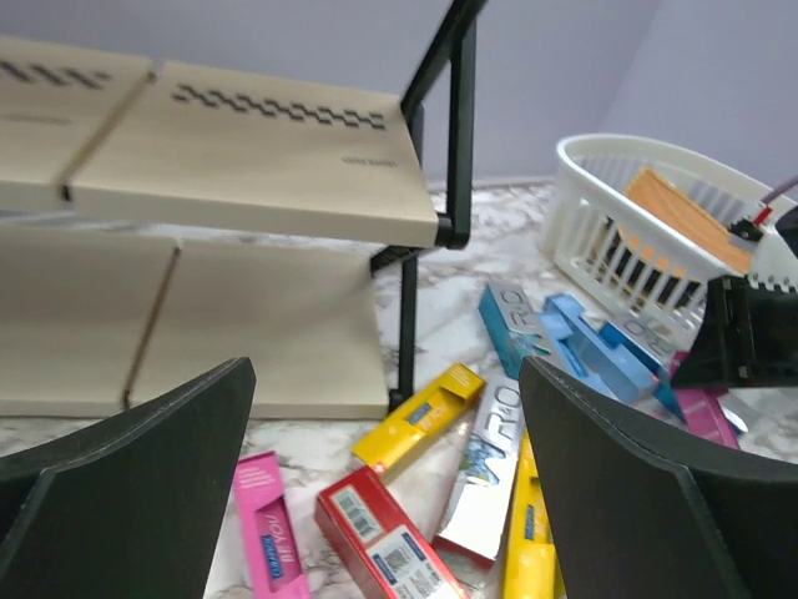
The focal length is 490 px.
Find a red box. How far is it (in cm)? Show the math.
Pixel: (389, 558)
Opposite edges: (352, 576), (415, 528)
Apparent span = √((415 − 352)² + (576 − 528)²) = 79 px
True span ≈ 5.9 cm
Depth = focal length × true span ÷ apparent span = 490 × 5.9 ÷ 79 = 36.6 cm
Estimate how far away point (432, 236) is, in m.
0.34
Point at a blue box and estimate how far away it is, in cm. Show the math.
Pixel: (627, 377)
Opposite edges: (546, 298), (646, 396)
Apparent span = √((646 − 546)² + (396 − 298)²) = 140 px
True span ≈ 16.6 cm
Depth = focal length × true span ÷ apparent span = 490 × 16.6 ÷ 140 = 58.1 cm
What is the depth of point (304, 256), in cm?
60.9
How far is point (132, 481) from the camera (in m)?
0.09
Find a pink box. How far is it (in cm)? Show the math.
Pixel: (258, 489)
Opposite edges: (243, 534), (289, 525)
Apparent span = √((289 − 243)² + (534 − 525)²) = 47 px
True span ≈ 3.6 cm
Depth = focal length × true span ÷ apparent span = 490 × 3.6 ÷ 47 = 37.5 cm
